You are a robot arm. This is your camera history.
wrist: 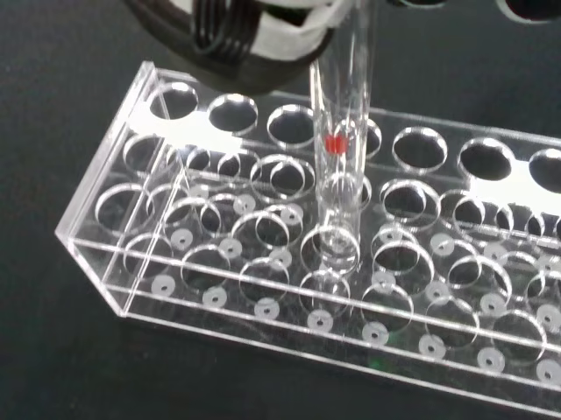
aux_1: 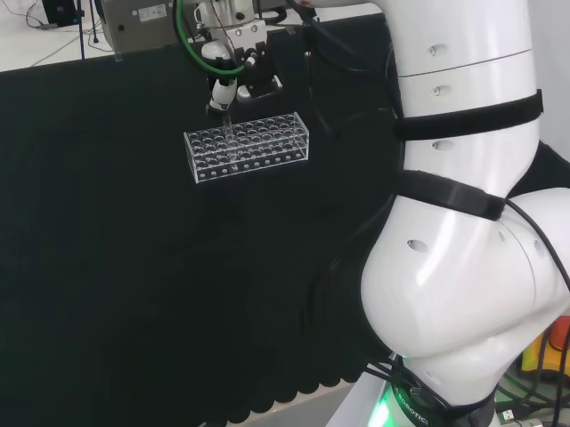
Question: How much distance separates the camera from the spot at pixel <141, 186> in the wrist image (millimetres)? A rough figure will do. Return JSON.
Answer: {"value_mm": 208}

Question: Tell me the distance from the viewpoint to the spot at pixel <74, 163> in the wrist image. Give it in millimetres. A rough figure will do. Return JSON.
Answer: {"value_mm": 282}

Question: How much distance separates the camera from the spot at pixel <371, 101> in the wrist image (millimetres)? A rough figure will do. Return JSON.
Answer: {"value_mm": 304}

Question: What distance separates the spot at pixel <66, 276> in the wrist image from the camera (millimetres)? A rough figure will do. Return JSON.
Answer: {"value_mm": 249}

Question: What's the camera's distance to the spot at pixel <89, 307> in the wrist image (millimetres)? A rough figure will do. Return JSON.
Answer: {"value_mm": 241}

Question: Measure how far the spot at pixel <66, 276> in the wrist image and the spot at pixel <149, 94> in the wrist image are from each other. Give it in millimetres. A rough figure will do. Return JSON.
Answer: {"value_mm": 98}

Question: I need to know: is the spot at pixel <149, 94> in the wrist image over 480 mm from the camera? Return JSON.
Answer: {"value": false}

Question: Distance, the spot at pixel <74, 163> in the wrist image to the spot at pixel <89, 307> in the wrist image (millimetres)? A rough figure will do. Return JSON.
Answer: {"value_mm": 83}

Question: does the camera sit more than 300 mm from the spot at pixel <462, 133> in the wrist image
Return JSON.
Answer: {"value": false}

